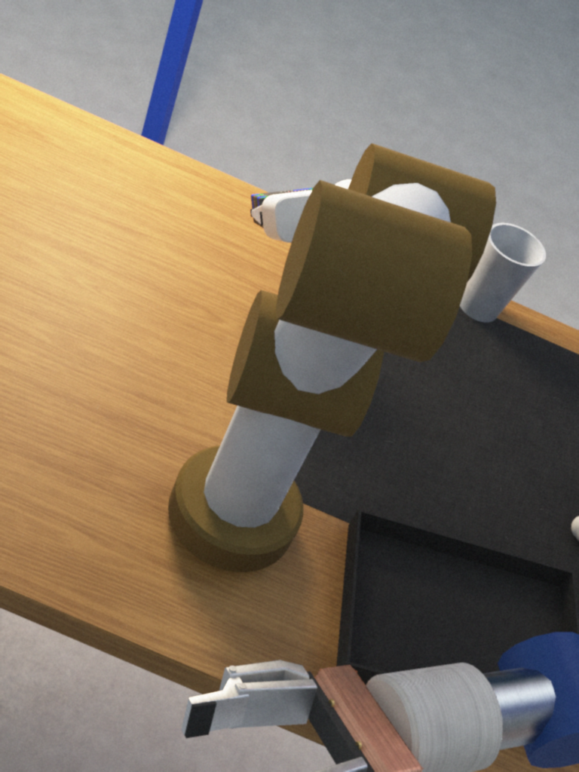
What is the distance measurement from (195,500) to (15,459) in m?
0.155

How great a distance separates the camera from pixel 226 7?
2983mm

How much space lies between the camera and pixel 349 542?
912 mm

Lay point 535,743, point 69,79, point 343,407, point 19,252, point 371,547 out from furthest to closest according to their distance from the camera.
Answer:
point 69,79 > point 19,252 > point 371,547 > point 343,407 > point 535,743

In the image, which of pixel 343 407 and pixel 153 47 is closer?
pixel 343 407

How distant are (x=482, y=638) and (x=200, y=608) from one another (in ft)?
0.808

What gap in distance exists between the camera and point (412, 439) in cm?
103.1

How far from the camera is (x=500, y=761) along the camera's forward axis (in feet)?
2.709

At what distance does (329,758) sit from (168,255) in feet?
2.825

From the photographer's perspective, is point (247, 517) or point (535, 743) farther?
point (247, 517)

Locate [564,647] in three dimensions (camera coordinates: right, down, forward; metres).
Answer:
(0.178, 0.169, 0.676)

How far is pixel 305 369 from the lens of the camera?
693mm

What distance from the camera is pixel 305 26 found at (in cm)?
305.9

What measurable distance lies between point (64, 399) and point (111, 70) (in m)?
1.860

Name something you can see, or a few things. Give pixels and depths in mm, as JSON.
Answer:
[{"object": "tray", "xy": [442, 599], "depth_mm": 908}]

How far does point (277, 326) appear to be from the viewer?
71.6 cm

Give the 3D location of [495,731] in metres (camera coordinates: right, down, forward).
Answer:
(0.122, 0.205, 0.619)

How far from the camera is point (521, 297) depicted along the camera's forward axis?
2.502 meters
